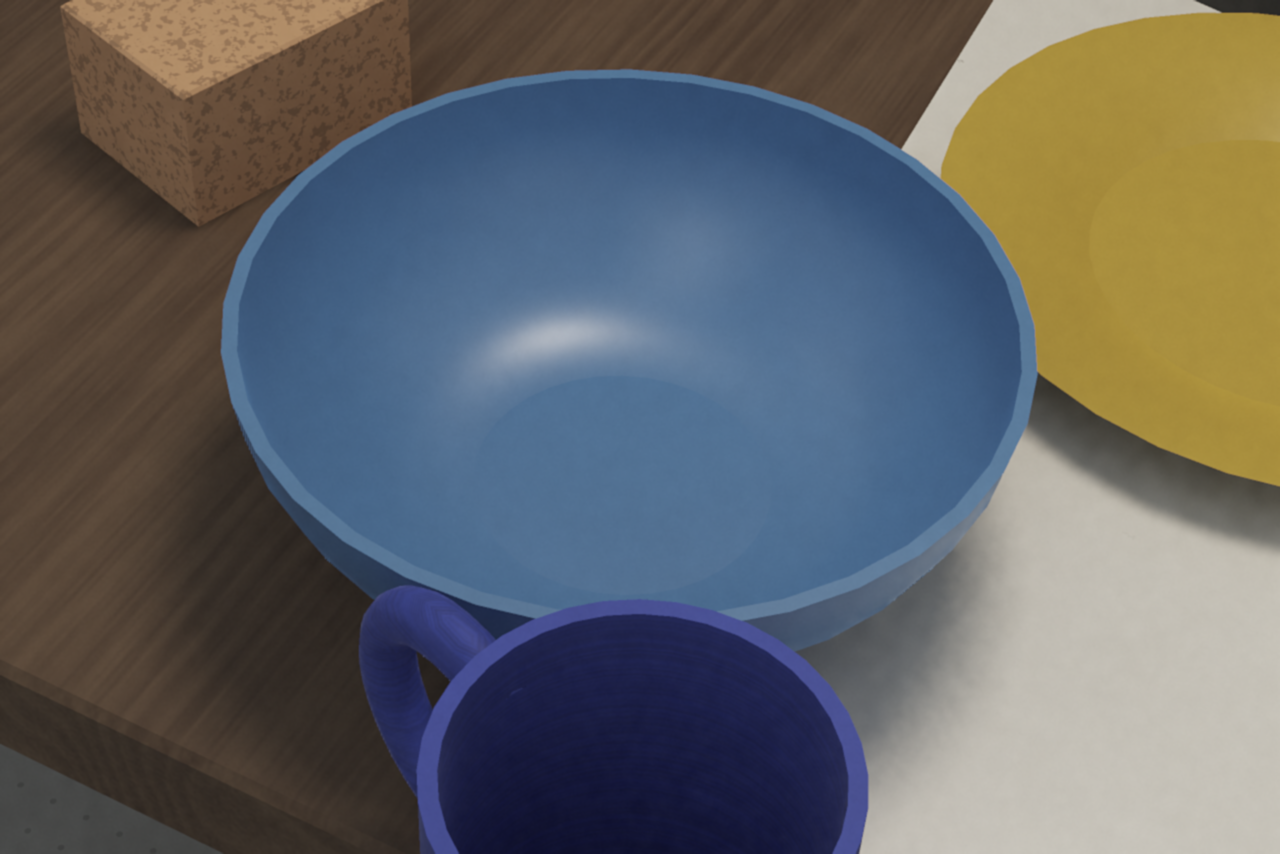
- 3D dist the box at (x=232, y=88) to the bowl at (x=629, y=354): 0.110 metres
- Euclidean distance the spot at pixel (x=535, y=783) to the mug at (x=612, y=732): 0.016 metres
- est. distance the spot at pixel (x=117, y=499) to the spot at pixel (x=994, y=241): 0.189 metres
- the box at (x=232, y=88) depth: 0.517 metres
- viewer distance to the bowl at (x=629, y=354): 0.504 metres
- sensor-to-mug at (x=612, y=732) distance: 0.378 metres
